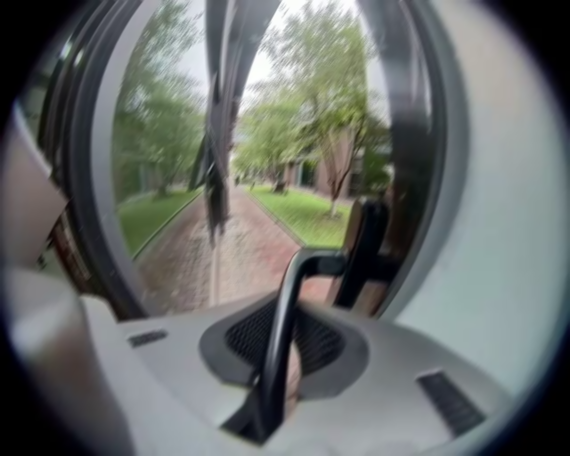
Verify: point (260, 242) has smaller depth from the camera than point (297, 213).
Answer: Yep
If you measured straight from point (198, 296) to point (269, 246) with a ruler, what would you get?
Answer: 1.42 meters
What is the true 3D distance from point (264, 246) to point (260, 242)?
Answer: 0.14 meters
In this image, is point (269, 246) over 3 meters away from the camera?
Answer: Nope
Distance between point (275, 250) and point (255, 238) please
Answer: 0.60 meters
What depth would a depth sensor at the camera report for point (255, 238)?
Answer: 2.63 meters
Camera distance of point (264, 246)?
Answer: 2.38 meters
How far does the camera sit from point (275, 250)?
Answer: 2.26 meters
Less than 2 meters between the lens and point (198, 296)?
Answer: Yep
